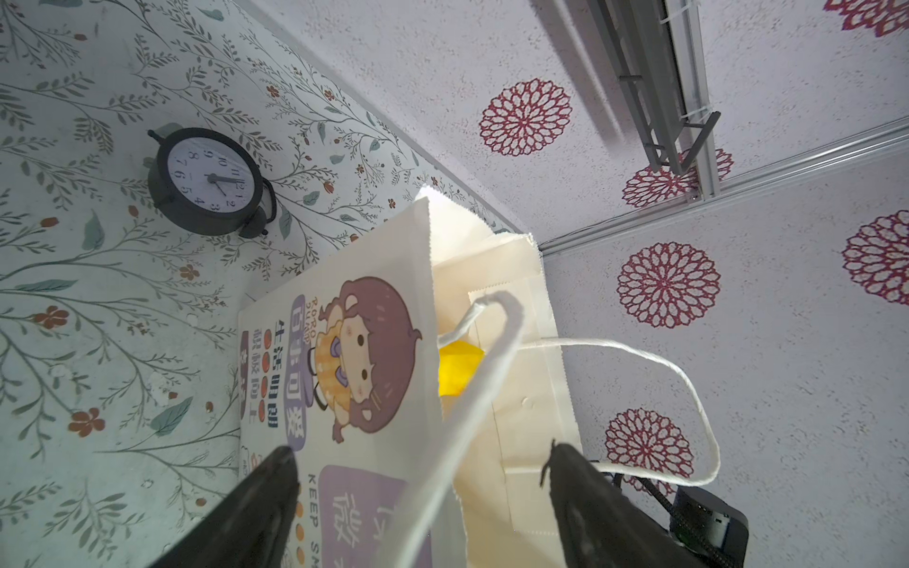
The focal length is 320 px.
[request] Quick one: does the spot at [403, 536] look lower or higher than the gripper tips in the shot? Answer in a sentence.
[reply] The spot at [403, 536] is lower in the shot.
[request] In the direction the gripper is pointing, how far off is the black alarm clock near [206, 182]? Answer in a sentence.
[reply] Moving straight along its axis, the tool tip reaches the level of the black alarm clock near [206, 182] after 250 mm.
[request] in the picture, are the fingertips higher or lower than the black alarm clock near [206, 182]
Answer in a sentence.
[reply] In the picture, the fingertips appear lower than the black alarm clock near [206, 182].
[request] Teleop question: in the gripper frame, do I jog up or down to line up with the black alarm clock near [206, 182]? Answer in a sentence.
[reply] In the gripper frame, pointing straight at the black alarm clock near [206, 182] requires the gripper to move up.
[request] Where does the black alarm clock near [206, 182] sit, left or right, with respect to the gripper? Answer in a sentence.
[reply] Aligning the TCP with the black alarm clock near [206, 182] requires a shift to the left.
